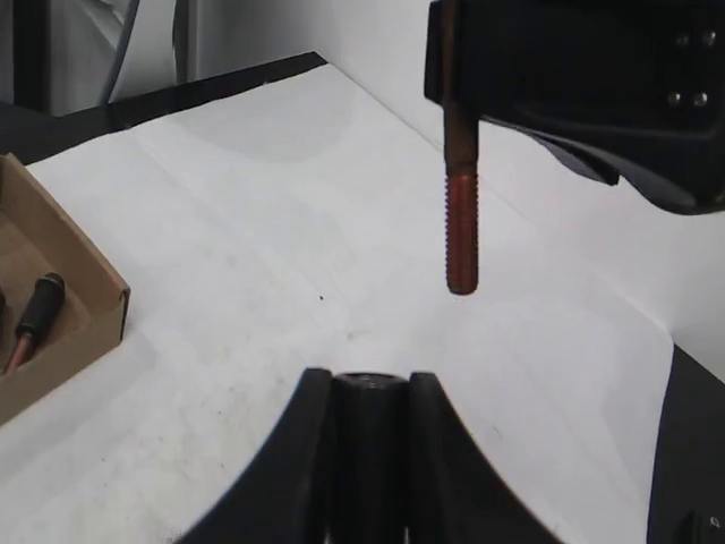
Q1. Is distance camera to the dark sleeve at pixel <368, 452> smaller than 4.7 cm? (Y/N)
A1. N

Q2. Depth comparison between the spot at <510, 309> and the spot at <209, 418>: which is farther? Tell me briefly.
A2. That would be the spot at <510, 309>.

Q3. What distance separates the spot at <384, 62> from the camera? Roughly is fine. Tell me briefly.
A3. Depth: 65 cm.

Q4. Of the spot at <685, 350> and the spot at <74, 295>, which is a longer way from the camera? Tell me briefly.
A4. The spot at <685, 350> sits farther back.

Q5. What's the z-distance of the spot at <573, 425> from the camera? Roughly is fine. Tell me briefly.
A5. 41 cm.

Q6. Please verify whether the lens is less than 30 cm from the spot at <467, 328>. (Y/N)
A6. N

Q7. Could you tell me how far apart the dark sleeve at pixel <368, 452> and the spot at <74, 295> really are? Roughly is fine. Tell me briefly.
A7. The distance is about 32 cm.

